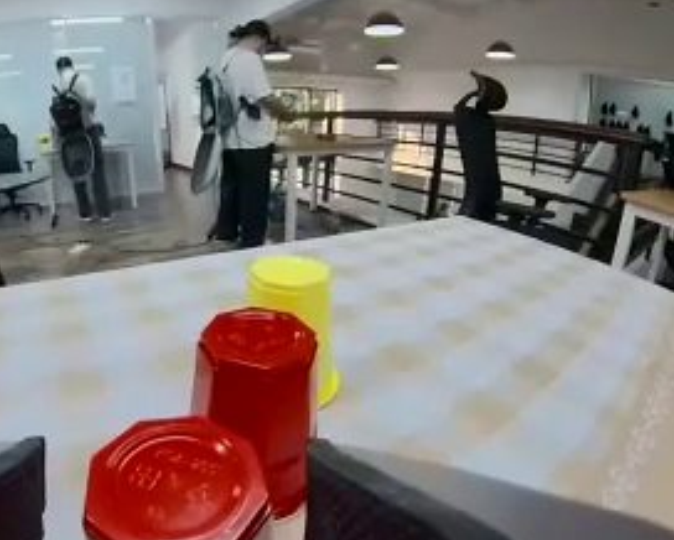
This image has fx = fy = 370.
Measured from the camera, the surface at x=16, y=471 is 0.05 metres away.
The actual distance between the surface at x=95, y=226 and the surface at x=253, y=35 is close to 2.19 metres.
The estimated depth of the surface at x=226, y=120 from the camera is 2.22 metres.
